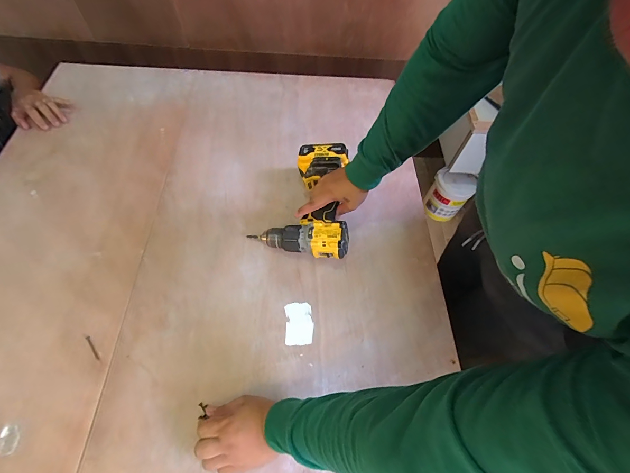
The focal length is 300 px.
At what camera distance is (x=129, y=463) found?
0.441 meters

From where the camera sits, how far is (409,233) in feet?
2.164

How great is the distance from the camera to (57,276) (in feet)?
1.874

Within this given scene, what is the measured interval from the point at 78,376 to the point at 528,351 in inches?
28.69

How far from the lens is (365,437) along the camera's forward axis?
0.981 feet

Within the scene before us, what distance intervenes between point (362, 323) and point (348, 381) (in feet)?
0.343

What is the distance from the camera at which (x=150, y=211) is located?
2.167 ft

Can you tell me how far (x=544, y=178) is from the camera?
0.217 meters

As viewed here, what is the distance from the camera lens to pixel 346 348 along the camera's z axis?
0.537 metres

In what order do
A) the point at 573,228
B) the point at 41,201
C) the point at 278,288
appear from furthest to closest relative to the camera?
the point at 41,201 → the point at 278,288 → the point at 573,228

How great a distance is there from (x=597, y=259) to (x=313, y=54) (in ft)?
3.842

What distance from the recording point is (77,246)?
61.0cm

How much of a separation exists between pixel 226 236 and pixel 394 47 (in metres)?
0.949

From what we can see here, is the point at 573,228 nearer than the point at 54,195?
Yes

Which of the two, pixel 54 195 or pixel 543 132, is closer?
pixel 543 132

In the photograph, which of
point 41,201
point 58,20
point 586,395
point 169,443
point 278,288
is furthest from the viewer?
point 58,20

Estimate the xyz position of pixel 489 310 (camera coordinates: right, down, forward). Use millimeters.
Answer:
(350, 148, 603)

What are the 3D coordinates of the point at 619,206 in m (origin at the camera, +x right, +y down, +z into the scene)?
(0.167, -0.017, 0.166)

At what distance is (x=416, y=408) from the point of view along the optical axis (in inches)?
10.82

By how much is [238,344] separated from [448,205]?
3.594 ft

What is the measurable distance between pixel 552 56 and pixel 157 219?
0.679 metres

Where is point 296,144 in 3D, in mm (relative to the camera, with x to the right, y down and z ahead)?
(-47, -237, 777)

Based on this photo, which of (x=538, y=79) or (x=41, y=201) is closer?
(x=538, y=79)
